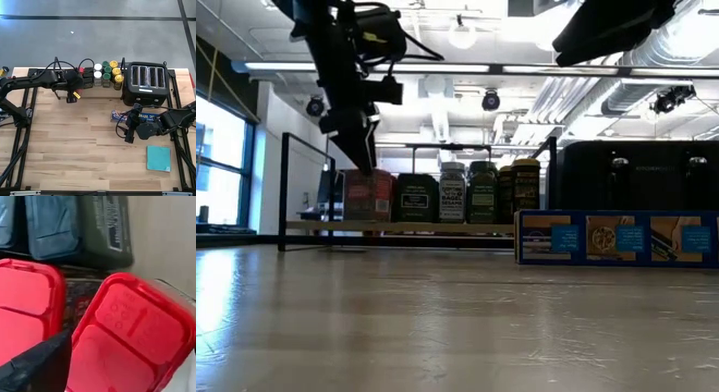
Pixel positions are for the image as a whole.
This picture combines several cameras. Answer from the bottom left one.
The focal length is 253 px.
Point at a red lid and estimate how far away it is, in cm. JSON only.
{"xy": [95, 320], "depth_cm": 10.4}
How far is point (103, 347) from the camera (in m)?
0.10
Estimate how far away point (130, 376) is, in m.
0.10
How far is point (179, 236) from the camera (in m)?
0.17
